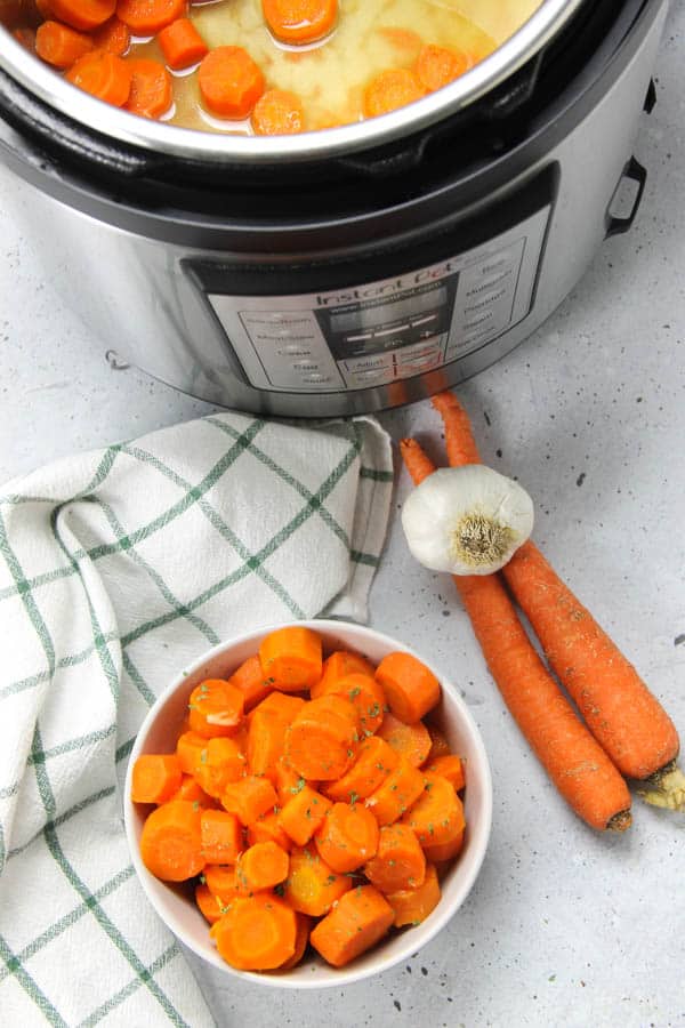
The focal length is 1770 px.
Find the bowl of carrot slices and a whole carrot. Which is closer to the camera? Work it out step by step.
Bowl of carrot slices: at (309, 805), depth: about 72.8 cm
Whole carrot: at (537, 692), depth: about 80.1 cm
Comparison: 72.8 < 80.1
Closer: bowl of carrot slices
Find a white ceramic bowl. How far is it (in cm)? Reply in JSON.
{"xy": [395, 942], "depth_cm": 73.6}
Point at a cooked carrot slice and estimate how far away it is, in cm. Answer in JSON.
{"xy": [323, 738], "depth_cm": 73.0}
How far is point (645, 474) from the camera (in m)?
0.832
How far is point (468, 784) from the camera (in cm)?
75.4
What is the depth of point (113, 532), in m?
0.804
